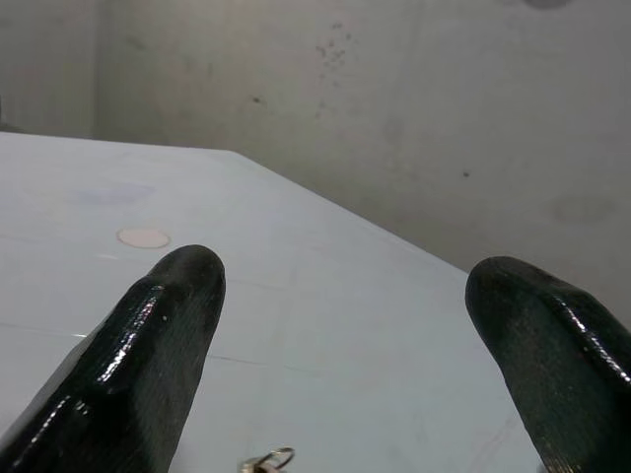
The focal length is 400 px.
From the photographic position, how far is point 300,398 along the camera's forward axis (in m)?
0.29

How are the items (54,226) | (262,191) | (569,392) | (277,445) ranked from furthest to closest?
(262,191)
(54,226)
(277,445)
(569,392)

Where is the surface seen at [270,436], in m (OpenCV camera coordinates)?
(-0.032, 0.131, 0.257)

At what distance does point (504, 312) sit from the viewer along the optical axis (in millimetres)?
86

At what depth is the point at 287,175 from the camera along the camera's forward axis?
39.24 inches

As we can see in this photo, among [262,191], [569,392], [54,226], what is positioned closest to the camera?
[569,392]

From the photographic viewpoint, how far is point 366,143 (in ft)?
2.86

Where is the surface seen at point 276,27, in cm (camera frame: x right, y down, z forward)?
(-10.4, -49.4, 95.1)

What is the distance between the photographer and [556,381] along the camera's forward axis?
7.0 centimetres

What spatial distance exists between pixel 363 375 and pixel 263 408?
0.10 metres

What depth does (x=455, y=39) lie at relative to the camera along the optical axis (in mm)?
803

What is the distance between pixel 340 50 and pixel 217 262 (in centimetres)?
87.3

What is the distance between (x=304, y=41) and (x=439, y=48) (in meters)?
0.30

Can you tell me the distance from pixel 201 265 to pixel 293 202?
0.69m

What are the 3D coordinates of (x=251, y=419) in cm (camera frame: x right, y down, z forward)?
(-4.6, 12.4, 26.5)

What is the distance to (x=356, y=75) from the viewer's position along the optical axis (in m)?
0.86

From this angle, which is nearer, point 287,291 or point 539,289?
point 539,289

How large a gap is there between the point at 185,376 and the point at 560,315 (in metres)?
0.07

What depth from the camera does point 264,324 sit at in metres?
0.36

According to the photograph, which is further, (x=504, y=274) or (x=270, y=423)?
(x=270, y=423)

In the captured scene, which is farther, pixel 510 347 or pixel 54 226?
pixel 54 226

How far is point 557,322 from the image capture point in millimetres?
69

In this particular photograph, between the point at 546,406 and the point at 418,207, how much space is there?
796 mm
